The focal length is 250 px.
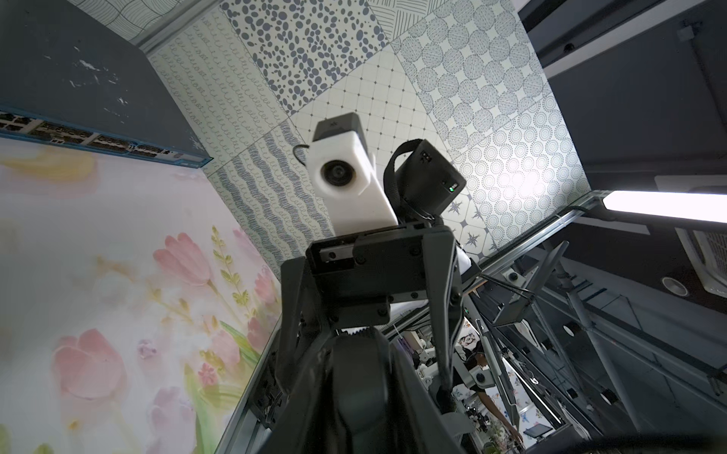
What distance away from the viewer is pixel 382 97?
73.6 cm

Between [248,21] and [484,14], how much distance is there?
2.158 ft

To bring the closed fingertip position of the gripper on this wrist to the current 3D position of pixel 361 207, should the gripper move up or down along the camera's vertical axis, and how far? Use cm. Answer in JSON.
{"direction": "up", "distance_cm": 5.9}

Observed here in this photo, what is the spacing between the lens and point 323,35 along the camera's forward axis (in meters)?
0.71

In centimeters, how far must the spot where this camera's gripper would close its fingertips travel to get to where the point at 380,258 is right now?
9.7

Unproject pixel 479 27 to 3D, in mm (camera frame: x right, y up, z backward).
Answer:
(341, 512, -719)

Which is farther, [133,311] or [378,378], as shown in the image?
[133,311]

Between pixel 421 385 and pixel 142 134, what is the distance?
22.90 inches

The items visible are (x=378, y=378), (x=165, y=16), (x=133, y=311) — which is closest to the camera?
(x=378, y=378)

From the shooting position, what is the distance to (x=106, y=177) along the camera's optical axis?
0.39 metres

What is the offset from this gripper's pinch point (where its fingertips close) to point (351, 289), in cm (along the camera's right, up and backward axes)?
(-0.6, -0.1, -11.0)

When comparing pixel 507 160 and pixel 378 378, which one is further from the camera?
pixel 507 160

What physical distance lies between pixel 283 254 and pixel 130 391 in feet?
1.74

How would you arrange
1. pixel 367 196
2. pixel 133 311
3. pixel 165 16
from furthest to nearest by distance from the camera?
pixel 165 16
pixel 133 311
pixel 367 196

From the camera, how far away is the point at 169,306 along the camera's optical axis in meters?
0.37

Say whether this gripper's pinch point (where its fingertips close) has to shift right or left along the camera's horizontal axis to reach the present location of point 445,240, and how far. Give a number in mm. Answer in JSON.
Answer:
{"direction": "right", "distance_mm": 55}

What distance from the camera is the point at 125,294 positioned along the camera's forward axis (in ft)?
1.05

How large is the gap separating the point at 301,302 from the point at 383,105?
2.260 ft

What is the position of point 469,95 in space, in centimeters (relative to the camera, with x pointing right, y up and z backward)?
(32.4, 34.4, -74.3)

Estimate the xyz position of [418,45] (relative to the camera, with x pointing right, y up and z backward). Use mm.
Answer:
(169, 465, -721)

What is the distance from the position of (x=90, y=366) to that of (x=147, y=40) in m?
0.78

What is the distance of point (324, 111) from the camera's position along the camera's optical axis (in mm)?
738

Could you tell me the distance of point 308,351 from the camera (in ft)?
0.55

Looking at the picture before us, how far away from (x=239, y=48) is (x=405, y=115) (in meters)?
0.49

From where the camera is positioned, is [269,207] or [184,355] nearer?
[184,355]

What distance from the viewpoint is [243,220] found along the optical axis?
2.540 ft

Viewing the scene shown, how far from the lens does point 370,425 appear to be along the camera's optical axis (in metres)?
0.07
